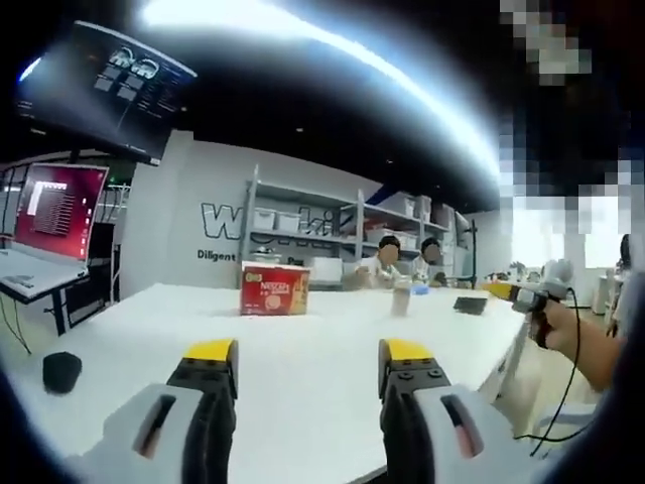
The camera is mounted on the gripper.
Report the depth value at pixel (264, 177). 2930 millimetres.
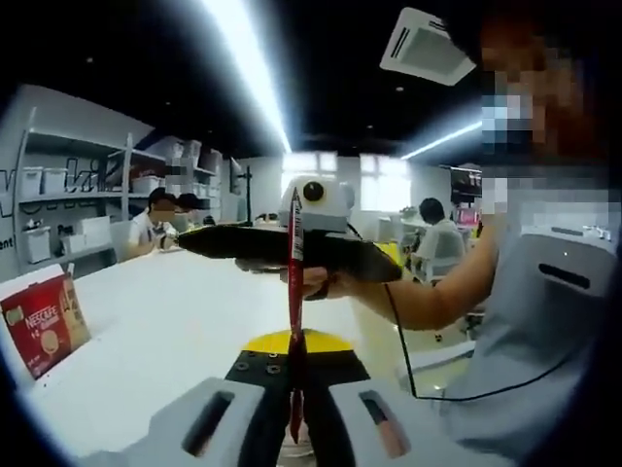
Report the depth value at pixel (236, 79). 2004 millimetres.
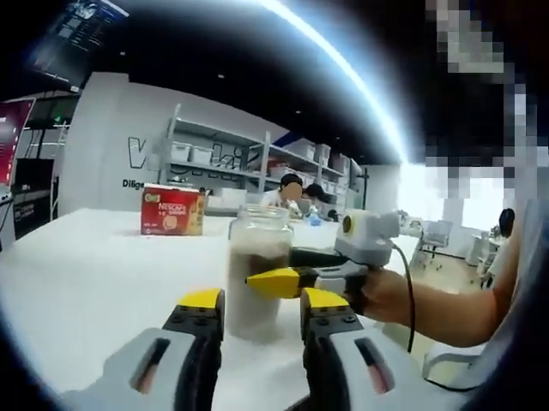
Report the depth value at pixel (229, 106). 2889 millimetres.
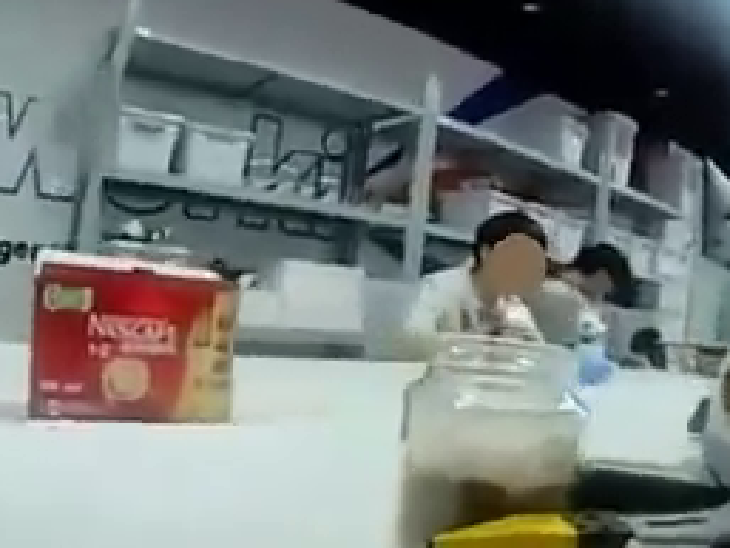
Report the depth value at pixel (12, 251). 2388 millimetres.
